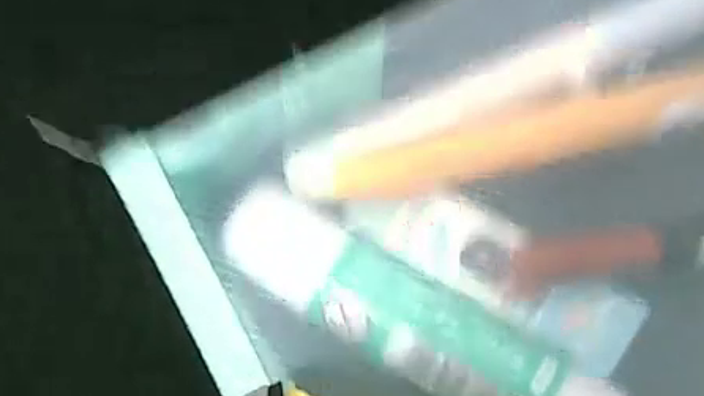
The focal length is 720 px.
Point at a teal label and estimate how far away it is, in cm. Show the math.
Pixel: (439, 328)
Edges: (413, 380), (464, 297)
Size in the image = sqrt((464 - 413)**2 + (380 - 297)**2) = 97 px
Real size ~ 2.0 cm
Distance from the camera = focal length * real size / size in the image = 720 * 2.0 / 97 = 14.8 cm
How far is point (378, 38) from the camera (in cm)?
15.9
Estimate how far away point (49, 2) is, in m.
0.17
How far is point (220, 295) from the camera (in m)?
0.15
